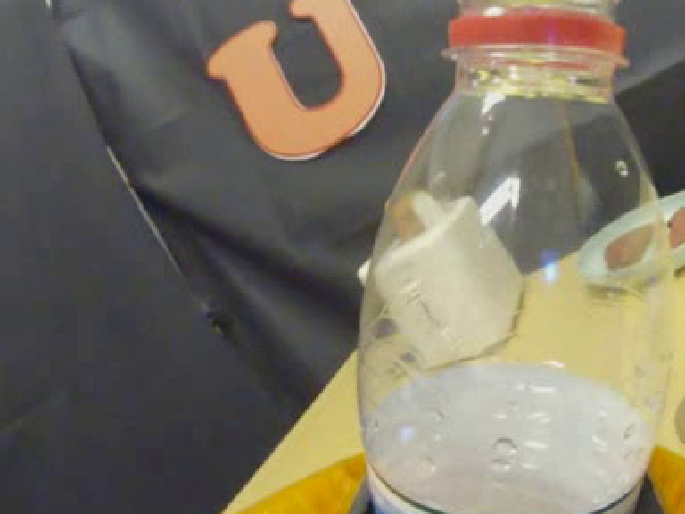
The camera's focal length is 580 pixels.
With the spot at pixel 582,197 set to zero depth, the spot at pixel 263,234 sits at 0.936 m.
The distance from the camera to the spot at pixel 352,307 is 1.006 m.
In this image, the depth of the spot at pixel 280,34 is roughly 0.964 m.
